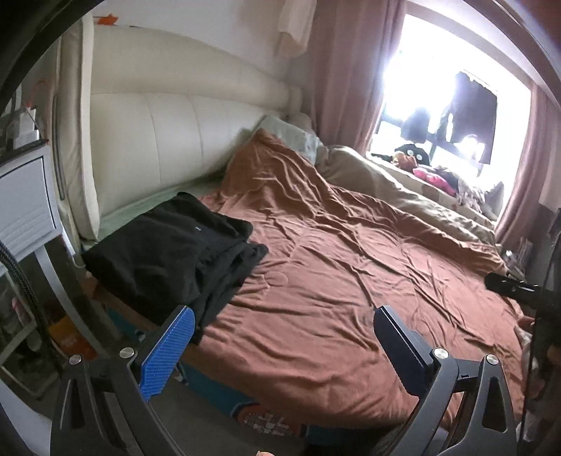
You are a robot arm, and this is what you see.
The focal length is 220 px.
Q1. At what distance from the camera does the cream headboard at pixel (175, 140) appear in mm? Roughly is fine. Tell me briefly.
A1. Roughly 630 mm from the viewpoint.

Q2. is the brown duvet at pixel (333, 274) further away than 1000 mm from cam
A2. no

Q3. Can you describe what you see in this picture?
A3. A bedroom with a large bed and a padded headboard, a heap of black fabric near the pillow end, and a bright window with clothes hanging by it, seen past my gripper fingers.

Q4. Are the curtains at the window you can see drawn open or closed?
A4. Drawn open

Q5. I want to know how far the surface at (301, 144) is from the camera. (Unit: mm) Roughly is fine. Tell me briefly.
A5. I'd estimate 1131 mm.

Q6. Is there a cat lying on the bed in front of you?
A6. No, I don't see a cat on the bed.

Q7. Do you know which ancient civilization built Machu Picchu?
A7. The Inca

